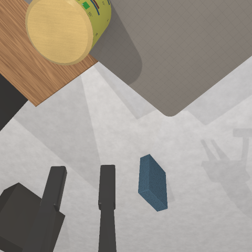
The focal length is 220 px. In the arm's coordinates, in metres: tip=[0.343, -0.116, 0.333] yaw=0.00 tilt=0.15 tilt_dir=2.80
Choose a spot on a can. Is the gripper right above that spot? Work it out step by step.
Can: pixel (66, 27)
Spot straight below the gripper: (123, 51)
Gap right in the image ~ -0.038 m
Gap up in the image ~ 0.060 m
Image right, in the arm's axes = (cos(yaw), sin(yaw)) = (cos(0.00), sin(0.00)) = (1.000, 0.000)
Image up, in the arm's axes = (-sin(yaw), cos(yaw)) = (0.000, 1.000)
Move = gap right * image right + gap up * image up = -0.038 * (1.000, 0.000) + 0.060 * (0.000, 1.000) = (-0.038, 0.060) m
New position = tip + move = (0.343, -0.116) + (-0.038, 0.060) = (0.305, -0.056) m
Length of the move = sqrt((-0.038)**2 + 0.060**2) = 0.071 m
Lined up (within 0.02 m)? 0.071 >= 0.02, so no
